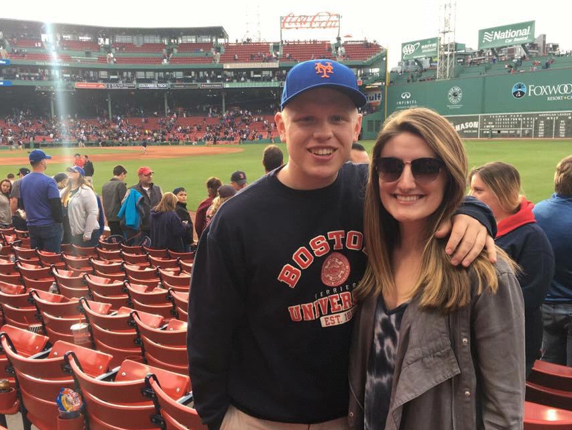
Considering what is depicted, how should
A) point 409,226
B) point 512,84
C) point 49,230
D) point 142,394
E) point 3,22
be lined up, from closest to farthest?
point 409,226
point 142,394
point 49,230
point 512,84
point 3,22

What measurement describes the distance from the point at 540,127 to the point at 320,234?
41.4 metres

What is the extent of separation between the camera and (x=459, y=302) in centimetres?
135

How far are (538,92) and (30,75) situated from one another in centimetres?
5305

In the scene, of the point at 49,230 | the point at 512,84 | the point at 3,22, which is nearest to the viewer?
the point at 49,230

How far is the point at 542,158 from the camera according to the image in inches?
904

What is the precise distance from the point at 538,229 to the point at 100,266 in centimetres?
550

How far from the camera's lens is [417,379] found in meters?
1.40

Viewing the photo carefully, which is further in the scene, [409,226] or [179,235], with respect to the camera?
[179,235]

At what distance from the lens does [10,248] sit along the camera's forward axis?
25.7ft

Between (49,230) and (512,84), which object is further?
(512,84)

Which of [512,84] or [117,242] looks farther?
[512,84]

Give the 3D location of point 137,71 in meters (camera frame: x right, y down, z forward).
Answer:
(-18.67, -17.95, 57.11)

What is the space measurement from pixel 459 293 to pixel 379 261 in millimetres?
315

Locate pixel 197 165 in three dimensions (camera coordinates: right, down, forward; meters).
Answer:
(-4.83, -2.69, 24.93)

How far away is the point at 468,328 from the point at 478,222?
0.34 m

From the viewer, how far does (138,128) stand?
54.6 m

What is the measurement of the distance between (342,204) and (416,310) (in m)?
0.51

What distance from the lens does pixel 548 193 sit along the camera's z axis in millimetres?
13815

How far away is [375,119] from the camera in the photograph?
158ft

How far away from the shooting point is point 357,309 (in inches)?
66.2

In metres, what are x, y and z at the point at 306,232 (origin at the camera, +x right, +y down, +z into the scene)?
(0.07, 0.06, 1.65)

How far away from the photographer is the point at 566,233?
317 centimetres
